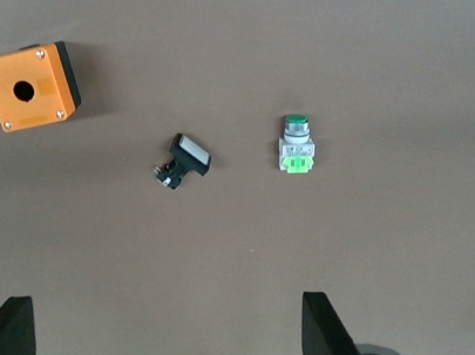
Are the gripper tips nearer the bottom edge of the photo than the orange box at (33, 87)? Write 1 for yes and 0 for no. 1
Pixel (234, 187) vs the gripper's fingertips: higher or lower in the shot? higher
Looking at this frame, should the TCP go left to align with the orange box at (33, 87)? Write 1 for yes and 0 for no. 1
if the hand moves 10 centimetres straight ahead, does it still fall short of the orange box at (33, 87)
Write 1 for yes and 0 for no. 1
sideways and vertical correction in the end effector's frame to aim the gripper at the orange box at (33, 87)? 16.1 centimetres to the left, 8.2 centimetres up
